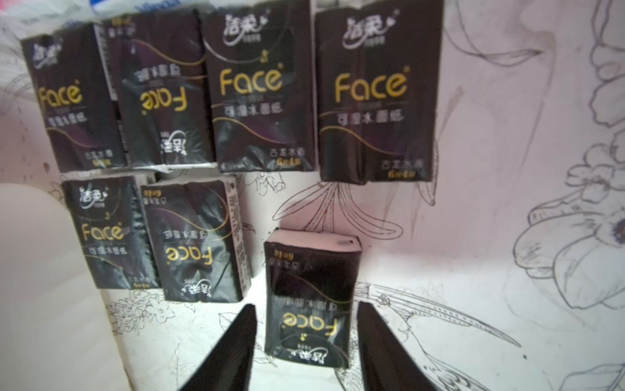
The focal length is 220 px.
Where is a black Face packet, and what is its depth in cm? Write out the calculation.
Position in the image: (313, 261)
Edges: (267, 292), (352, 302)
Size in the image = √((352 − 267)² + (302 − 292)²) = 86 px
Physical size ≈ 3.9 cm
Depth = focal length × physical size / size in the image = 220 × 3.9 / 86 = 10.0 cm
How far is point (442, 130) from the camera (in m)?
0.10
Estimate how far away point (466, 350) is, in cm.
12.3
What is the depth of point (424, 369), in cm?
13.0
